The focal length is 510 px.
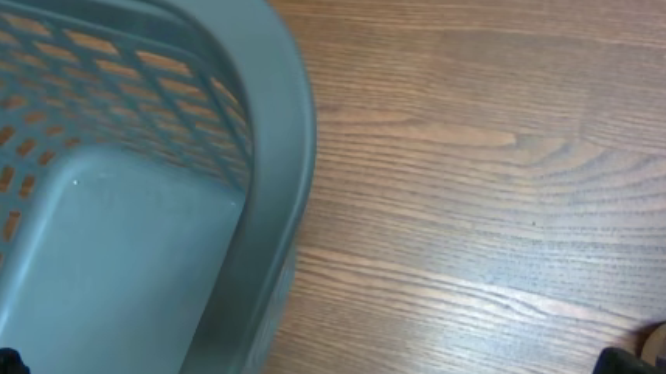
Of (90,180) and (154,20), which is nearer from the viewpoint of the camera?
(154,20)

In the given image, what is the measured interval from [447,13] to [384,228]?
0.196m

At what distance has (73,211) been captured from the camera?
1.408ft

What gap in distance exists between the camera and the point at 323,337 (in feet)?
1.305

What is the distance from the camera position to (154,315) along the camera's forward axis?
40.4 cm

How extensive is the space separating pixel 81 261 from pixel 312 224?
0.203m

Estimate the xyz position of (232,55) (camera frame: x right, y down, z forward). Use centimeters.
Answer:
(-3.0, -3.9, 15.0)

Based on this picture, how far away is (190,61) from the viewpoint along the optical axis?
186 millimetres

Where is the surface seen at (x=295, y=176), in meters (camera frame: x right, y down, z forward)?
(-0.011, -0.003, 0.140)

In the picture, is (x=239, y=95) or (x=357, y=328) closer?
(x=239, y=95)

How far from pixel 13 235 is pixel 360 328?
0.301 m

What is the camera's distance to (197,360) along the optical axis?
0.423ft

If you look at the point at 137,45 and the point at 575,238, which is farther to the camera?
the point at 575,238

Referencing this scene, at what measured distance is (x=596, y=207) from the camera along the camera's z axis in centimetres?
39.9

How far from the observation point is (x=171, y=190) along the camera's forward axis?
0.424m

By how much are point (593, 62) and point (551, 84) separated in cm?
3.7

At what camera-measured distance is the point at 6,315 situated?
1.352 ft
